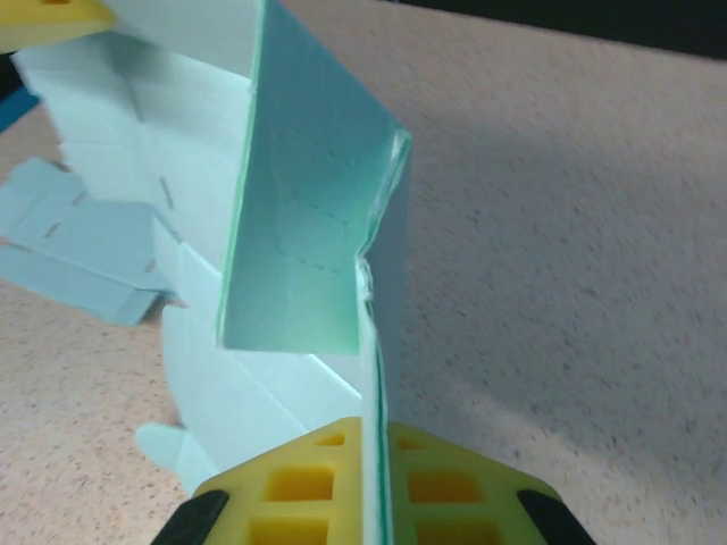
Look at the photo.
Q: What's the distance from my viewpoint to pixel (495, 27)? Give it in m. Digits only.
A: 0.497
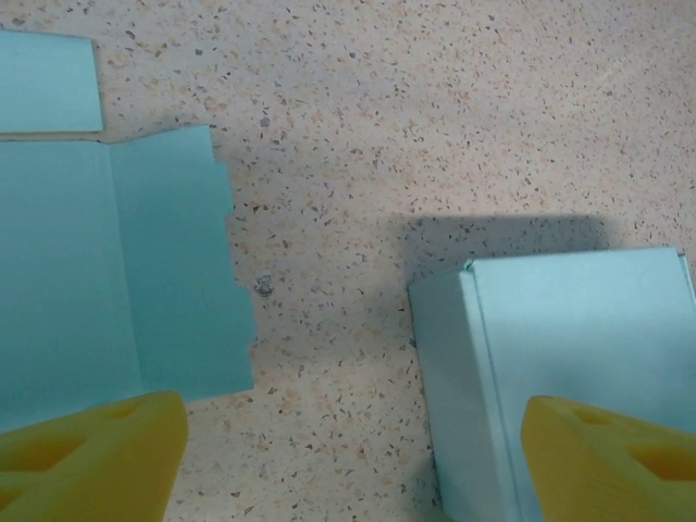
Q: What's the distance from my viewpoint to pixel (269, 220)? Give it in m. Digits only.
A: 0.176
